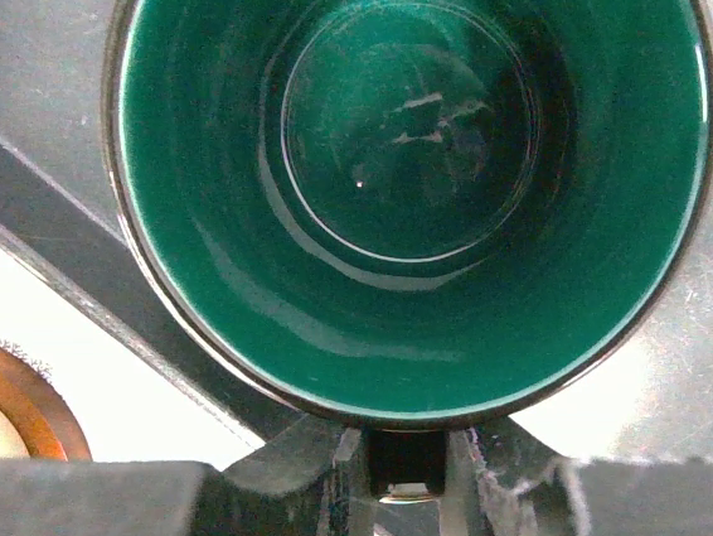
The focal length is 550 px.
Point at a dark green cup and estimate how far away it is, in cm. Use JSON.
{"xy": [411, 160], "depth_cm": 15.3}
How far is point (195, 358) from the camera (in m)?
0.18
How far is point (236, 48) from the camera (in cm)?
11.3
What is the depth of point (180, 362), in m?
0.17
